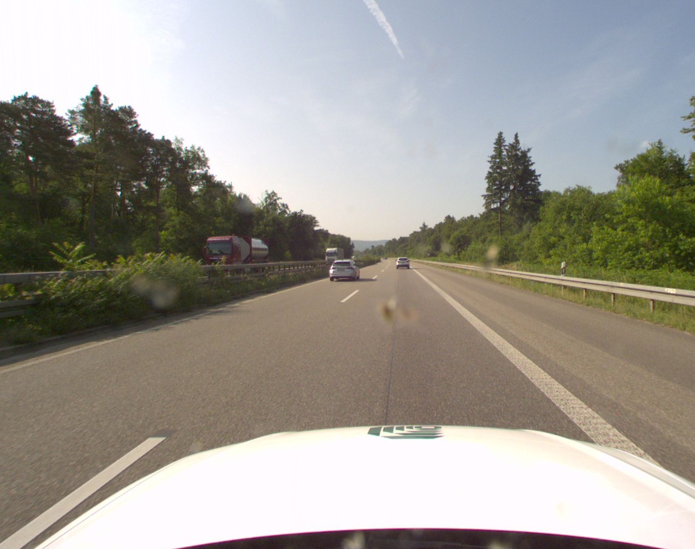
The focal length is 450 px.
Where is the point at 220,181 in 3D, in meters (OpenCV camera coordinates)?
(-21.12, -15.72, 79.37)

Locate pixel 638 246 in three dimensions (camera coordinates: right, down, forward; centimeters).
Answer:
(1289, -119, 1848)

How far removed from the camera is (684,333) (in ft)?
26.4

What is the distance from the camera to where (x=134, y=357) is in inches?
311

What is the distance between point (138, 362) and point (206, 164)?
71.4 m

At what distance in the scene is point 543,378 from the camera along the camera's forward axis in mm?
5558

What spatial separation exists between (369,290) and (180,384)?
16.3 meters

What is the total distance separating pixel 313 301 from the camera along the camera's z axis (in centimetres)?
1687

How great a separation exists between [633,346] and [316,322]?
687cm

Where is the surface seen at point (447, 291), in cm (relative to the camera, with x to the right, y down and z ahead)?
(464, 75, 2014)

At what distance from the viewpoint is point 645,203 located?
1790cm

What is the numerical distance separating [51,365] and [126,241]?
192ft

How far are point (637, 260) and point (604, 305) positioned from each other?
7347mm

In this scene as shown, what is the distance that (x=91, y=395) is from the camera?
571cm

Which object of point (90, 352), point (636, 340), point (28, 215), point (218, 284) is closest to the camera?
point (636, 340)

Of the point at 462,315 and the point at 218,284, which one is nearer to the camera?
the point at 462,315

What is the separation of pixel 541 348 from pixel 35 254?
48531 mm

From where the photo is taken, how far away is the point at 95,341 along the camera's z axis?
9.79 metres

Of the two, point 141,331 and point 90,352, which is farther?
point 141,331

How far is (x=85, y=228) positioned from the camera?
6329 centimetres

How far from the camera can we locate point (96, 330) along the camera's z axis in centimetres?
1063

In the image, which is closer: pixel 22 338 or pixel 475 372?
pixel 475 372

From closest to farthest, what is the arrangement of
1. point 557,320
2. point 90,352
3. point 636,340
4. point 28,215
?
1. point 636,340
2. point 90,352
3. point 557,320
4. point 28,215
